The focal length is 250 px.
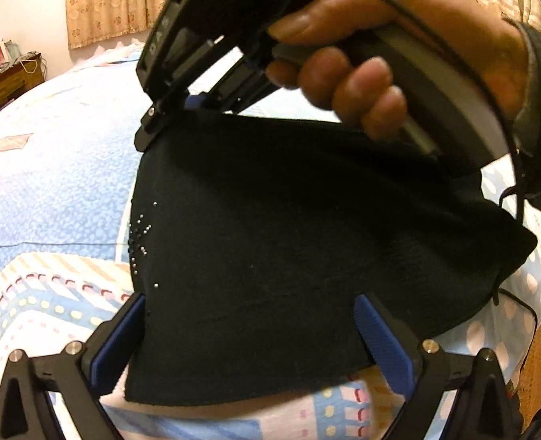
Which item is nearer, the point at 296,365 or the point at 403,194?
the point at 296,365

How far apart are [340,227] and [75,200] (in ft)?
0.63

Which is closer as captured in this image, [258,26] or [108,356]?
[108,356]

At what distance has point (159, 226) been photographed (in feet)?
0.41

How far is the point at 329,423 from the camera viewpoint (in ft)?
0.28

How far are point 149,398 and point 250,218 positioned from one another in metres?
0.10

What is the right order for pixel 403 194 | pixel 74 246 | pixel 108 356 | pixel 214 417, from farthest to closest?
pixel 403 194 → pixel 74 246 → pixel 214 417 → pixel 108 356

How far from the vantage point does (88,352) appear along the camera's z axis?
0.06 metres

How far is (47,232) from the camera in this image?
0.393ft

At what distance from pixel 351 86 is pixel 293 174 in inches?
2.92

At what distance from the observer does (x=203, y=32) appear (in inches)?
3.13

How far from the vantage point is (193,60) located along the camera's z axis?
9.7 cm

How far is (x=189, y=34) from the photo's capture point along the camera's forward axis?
81 millimetres

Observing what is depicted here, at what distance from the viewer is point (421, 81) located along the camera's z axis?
2.83 inches

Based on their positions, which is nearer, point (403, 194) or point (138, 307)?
point (138, 307)

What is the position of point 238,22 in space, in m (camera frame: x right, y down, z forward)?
(-0.012, -0.088, 0.081)

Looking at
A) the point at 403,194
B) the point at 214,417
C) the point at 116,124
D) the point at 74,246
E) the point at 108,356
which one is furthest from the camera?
the point at 116,124

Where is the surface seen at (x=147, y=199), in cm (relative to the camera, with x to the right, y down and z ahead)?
(-7.5, -1.3, 13.6)

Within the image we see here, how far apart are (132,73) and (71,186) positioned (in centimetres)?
37.7

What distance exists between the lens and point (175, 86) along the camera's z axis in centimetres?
11.2

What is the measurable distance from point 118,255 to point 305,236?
0.11 m

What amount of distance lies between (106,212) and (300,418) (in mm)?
169

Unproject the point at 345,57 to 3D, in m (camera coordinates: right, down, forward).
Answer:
(0.032, -0.067, 0.081)
